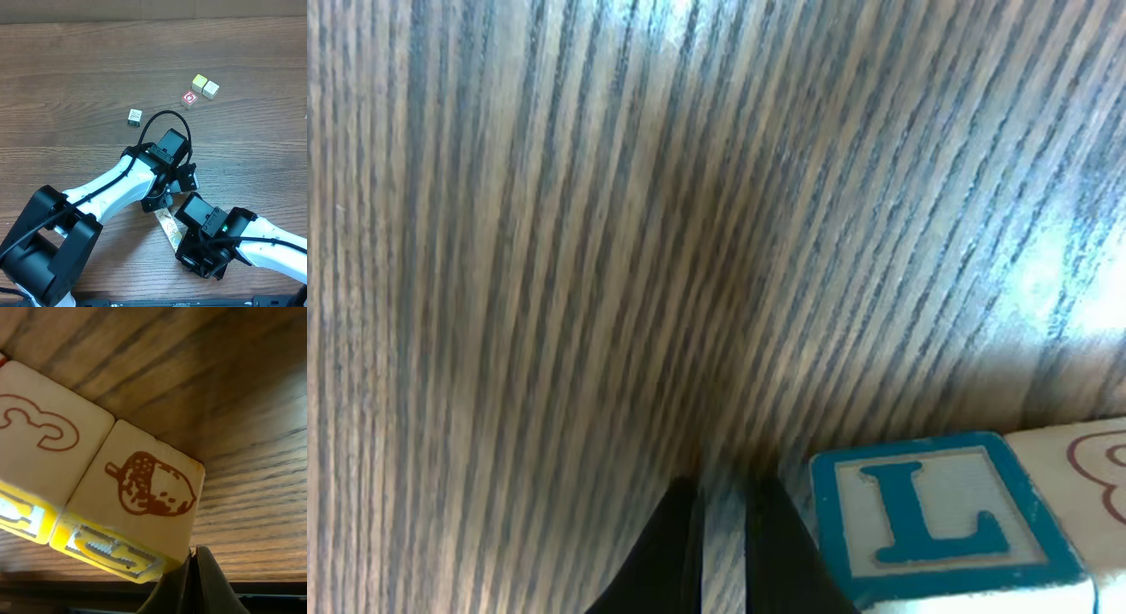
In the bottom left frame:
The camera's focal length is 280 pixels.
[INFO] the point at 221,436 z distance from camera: 3 in
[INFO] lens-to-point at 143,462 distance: 3 in
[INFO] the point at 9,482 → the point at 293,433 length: 3 in
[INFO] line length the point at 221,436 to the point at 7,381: 2 in
